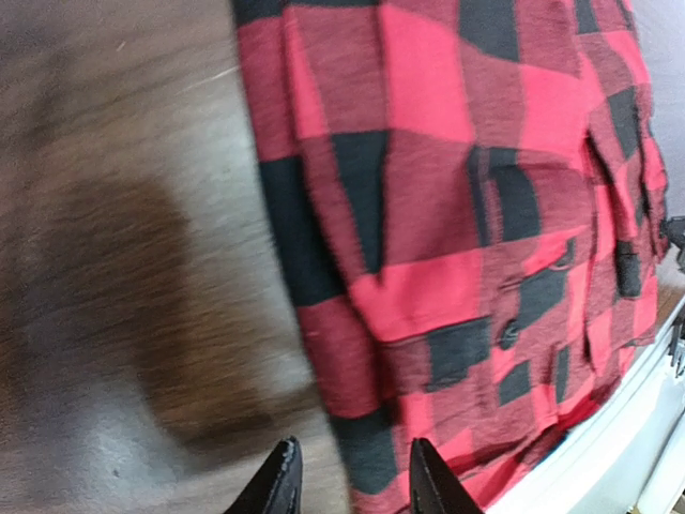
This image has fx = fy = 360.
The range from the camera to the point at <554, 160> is thirteen centimetres.
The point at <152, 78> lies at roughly seven centimetres from the camera.
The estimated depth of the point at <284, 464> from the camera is eight centimetres.
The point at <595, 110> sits fourteen centimetres from the camera.
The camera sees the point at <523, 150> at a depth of twelve centimetres.
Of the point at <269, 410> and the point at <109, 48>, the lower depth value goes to the point at <109, 48>.
